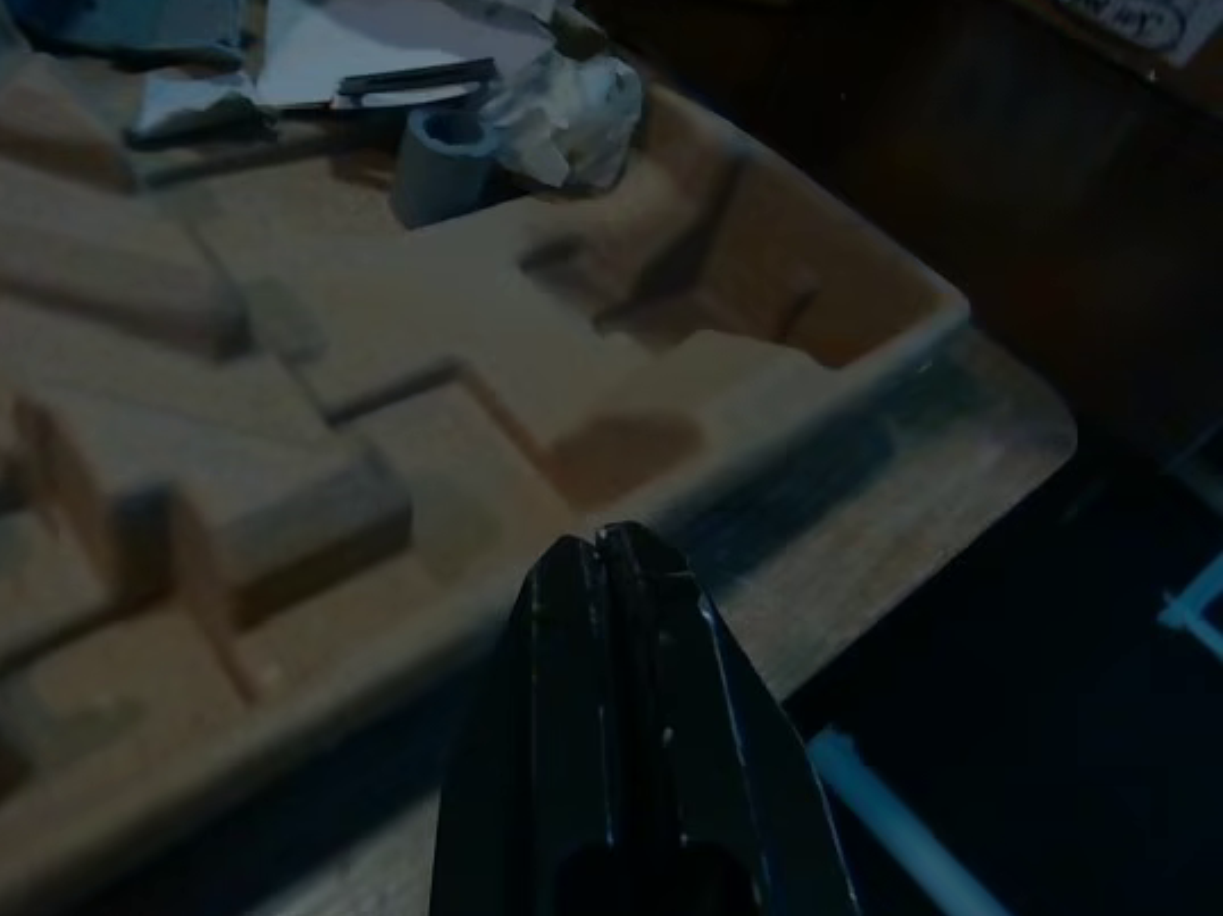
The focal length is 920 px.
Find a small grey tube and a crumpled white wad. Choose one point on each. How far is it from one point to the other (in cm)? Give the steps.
Small grey tube: pixel (444, 164), depth: about 26.5 cm
Crumpled white wad: pixel (564, 110), depth: about 27.6 cm
Difference across the image: about 4.0 cm
Depth difference = 27.6 - 26.5 = 1.1 cm
Distance = sqrt(difference across the image^2 + depth difference^2) = sqrt(4.0^2 + 1.1^2) = 4.1 cm
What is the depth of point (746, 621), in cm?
21.3
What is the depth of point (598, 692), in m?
0.08
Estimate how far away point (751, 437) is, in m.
0.19
